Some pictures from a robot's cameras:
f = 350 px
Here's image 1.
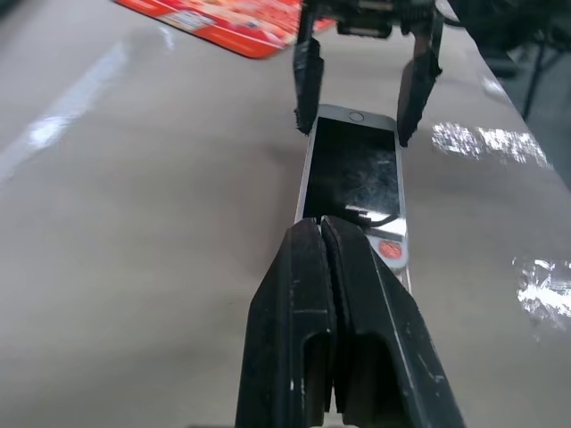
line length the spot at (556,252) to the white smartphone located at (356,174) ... 13.5 cm
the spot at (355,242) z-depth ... 7.4 cm
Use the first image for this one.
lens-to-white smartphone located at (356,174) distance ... 20.0 cm
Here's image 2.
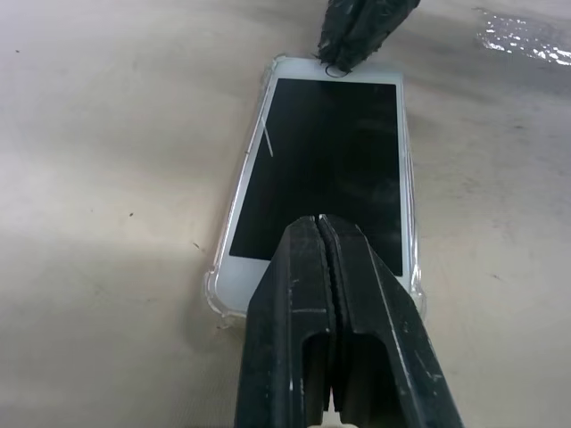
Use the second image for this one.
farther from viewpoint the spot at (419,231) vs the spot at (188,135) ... the spot at (188,135)
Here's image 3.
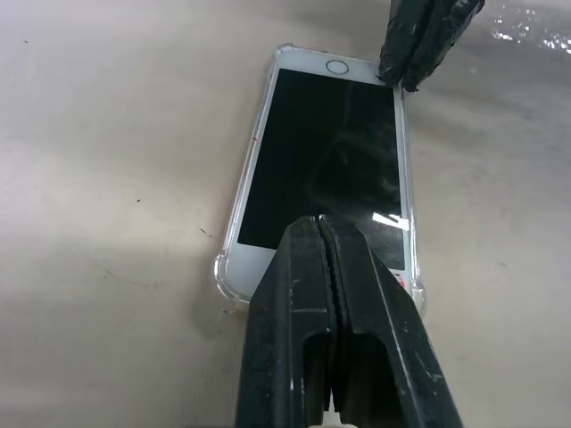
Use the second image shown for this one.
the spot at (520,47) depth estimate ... 18.2 cm
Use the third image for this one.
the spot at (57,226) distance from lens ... 10.9 cm
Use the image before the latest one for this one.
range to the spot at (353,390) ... 6.1 cm
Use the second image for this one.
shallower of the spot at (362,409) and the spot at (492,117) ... the spot at (362,409)
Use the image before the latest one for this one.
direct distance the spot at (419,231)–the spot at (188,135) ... 9.3 cm
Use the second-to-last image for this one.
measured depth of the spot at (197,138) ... 13.8 cm
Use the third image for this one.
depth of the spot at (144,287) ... 10.1 cm
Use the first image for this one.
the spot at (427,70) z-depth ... 20.2 cm
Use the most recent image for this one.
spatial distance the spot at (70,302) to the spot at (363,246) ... 8.3 cm
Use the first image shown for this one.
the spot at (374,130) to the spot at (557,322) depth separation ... 4.5 cm
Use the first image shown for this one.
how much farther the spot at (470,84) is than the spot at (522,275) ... 16.4 cm
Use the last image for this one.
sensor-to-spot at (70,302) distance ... 9.8 cm
